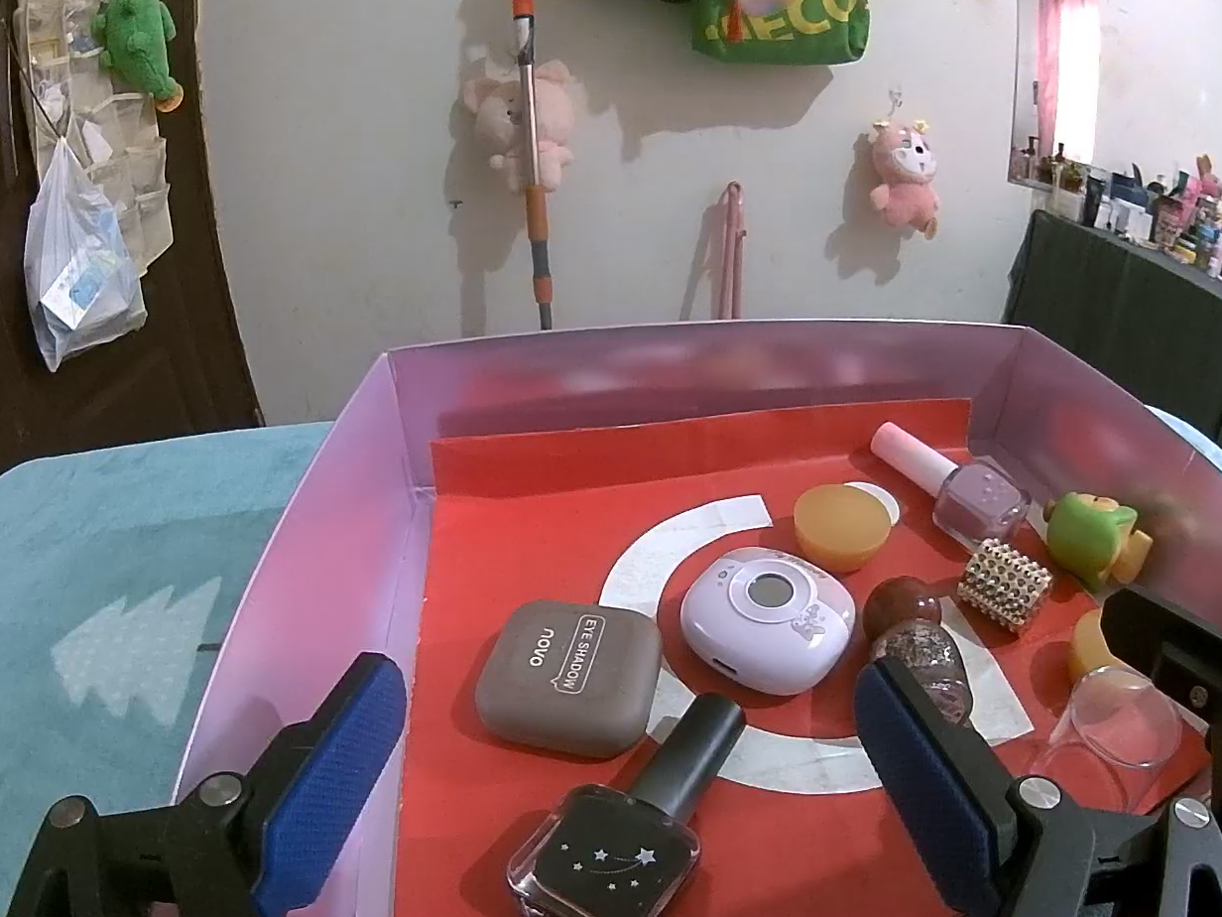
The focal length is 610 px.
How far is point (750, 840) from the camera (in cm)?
13.6
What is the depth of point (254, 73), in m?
0.819
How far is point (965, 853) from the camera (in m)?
0.062
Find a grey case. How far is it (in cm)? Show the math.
Position in the image: (567, 678)
Opposite edges: (487, 661), (652, 691)
Apparent span = √((652 - 487)² + (691 - 661)²) = 168 px
Real span ≈ 4.7 cm
Distance = focal length · real span / apparent span = 610 · 4.7 / 168 = 17.1 cm
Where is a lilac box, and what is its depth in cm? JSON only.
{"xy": [335, 584], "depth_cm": 16.2}
